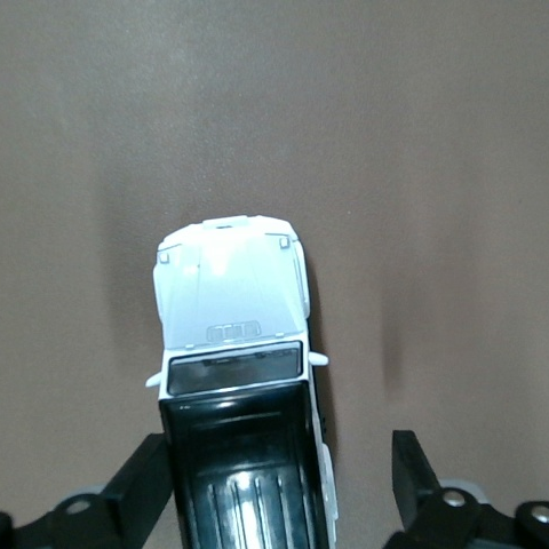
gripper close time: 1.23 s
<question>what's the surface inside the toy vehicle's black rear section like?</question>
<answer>It's glossy black with raised ridges running lengthwise.</answer>
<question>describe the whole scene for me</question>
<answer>A white toy vehicle with a black rear section sits on a plain brownish surface, seen from above. Its hood points toward the top of the image and its rear runs off the bottom edge. Black gripper fingers come in at the bottom left and bottom right.</answer>
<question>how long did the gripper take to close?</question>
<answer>1.23 s</answer>
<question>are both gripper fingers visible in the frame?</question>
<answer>Yes, both are.</answer>
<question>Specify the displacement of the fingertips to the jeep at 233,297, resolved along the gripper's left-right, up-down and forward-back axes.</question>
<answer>Left: 1.5 cm, up: 5.8 cm and back: 1.5 cm.</answer>
